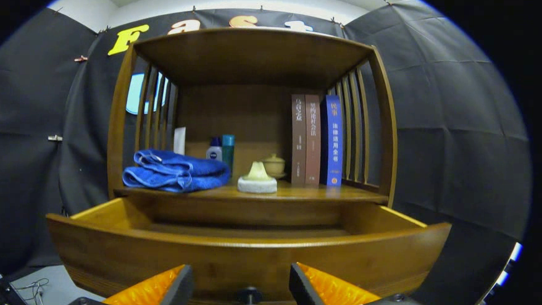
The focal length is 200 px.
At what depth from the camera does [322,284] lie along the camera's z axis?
0.306 ft

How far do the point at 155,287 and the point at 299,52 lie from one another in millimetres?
537

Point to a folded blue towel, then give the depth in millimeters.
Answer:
(175, 171), 327 millimeters

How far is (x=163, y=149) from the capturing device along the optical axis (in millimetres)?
530

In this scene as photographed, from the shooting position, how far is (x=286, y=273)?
147mm

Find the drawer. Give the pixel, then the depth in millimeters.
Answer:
(246, 253), 145 millimeters

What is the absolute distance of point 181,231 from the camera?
0.341 meters

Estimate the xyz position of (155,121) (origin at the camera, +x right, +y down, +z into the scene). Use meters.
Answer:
(-0.307, -0.109, 0.483)

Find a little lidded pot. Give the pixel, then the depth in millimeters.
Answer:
(274, 165), 561 millimeters

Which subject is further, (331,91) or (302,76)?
(331,91)

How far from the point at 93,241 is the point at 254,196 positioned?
0.801ft

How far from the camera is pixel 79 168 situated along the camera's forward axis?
2.610 feet

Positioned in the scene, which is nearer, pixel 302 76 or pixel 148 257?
pixel 148 257

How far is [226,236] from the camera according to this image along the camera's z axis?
1.114ft

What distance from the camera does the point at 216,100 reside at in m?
0.655

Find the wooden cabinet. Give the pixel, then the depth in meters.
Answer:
(252, 58), 0.475 meters

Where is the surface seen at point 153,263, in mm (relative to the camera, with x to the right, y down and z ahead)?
(-107, 115, 135)

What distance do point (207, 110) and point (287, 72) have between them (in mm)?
296

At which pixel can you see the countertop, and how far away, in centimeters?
(281, 194), 33.9 centimeters

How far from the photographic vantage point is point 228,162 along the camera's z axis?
22.64 inches

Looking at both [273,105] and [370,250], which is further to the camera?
[273,105]

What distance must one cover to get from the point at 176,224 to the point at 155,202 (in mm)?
73
